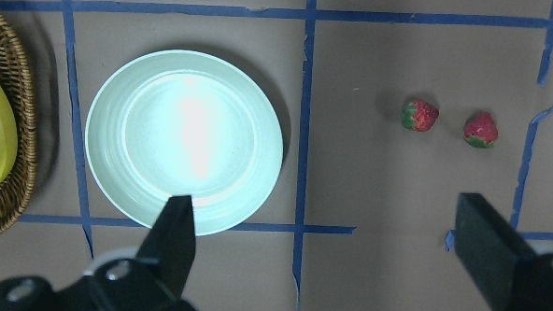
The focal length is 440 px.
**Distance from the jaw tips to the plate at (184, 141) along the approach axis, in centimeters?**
28.6 cm

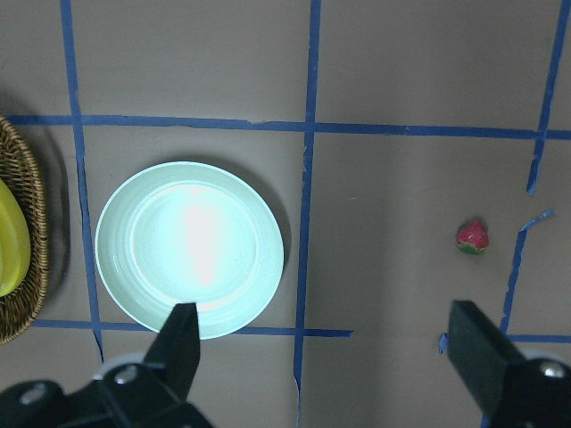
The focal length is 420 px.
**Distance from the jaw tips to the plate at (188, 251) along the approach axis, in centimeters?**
28.7 cm

